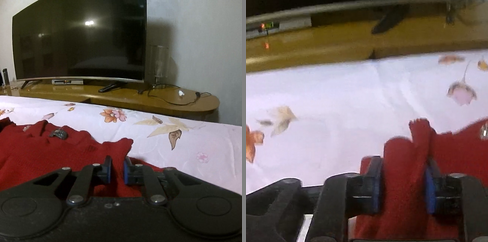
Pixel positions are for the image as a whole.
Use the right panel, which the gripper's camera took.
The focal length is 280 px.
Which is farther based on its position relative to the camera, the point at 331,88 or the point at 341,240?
the point at 331,88

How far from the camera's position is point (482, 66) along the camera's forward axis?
12.01 inches

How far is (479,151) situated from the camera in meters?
0.181

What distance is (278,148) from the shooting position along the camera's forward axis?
8.51 inches

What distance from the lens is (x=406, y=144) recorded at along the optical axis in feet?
0.545

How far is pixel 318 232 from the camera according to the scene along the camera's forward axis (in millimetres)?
71

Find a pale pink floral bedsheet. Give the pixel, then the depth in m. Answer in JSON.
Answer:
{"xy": [293, 107], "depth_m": 0.262}

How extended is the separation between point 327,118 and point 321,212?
6.62 inches

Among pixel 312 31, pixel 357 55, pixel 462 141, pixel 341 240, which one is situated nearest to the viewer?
pixel 341 240

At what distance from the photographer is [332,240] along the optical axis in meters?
0.067

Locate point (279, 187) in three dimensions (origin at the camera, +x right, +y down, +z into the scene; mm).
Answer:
(-32, 25, 97)

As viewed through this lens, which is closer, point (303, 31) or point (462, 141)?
point (462, 141)

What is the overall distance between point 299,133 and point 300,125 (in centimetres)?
1.1

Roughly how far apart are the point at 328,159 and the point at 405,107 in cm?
8.9

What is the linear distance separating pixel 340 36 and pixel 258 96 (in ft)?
1.456

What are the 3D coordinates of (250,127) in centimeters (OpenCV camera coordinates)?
(-10.7, 0.8, 24.0)

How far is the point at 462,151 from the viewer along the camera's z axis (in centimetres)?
18.2

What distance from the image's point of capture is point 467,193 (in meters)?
0.089
